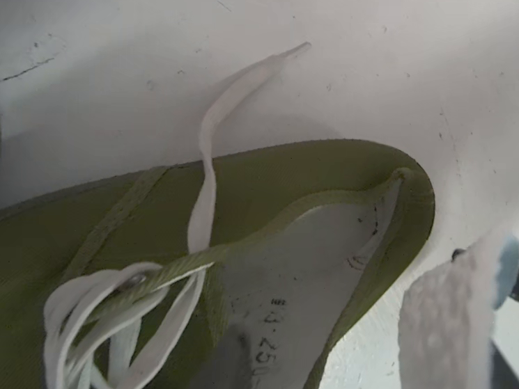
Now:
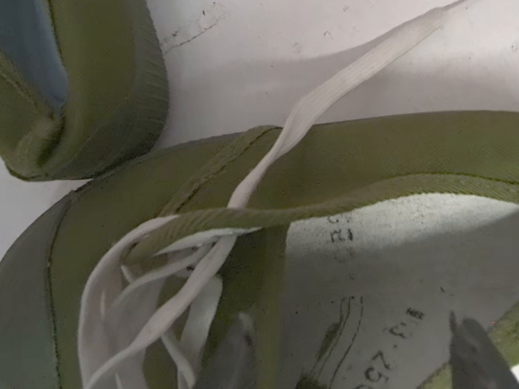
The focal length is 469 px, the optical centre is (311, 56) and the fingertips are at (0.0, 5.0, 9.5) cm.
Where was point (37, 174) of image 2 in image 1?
out of view
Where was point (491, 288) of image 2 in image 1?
[328, 269]
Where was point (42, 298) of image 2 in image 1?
out of view
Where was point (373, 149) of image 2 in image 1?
[273, 177]
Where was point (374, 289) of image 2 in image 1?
[241, 292]
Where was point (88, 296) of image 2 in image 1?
[65, 359]
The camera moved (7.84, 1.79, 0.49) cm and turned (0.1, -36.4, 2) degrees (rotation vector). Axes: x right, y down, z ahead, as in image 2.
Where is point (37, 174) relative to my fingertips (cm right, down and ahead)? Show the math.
Match in image 1: out of view, so can't triangulate
Depth by eye ≈ 18.2 cm
Right of the camera ≈ -10.7 cm
Down from the camera ≈ 4.3 cm
From the fingertips = (right, down, depth) - fingertips = (-10.7, 4.3, 18.2) - (0.0, 5.0, 9.5) = (-10.7, -0.7, 8.7) cm
If I closed now, would that point be between the fingertips? no
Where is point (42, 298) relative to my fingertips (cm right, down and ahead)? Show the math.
Match in image 1: out of view, so can't triangulate
Depth by eye ≈ 18.1 cm
Right of the camera ≈ -10.5 cm
Down from the camera ≈ 8.8 cm
From the fingertips = (right, down, depth) - fingertips = (-10.5, 8.8, 18.1) - (0.0, 5.0, 9.5) = (-10.5, 3.8, 8.6) cm
If I closed now, would that point be between the fingertips? no
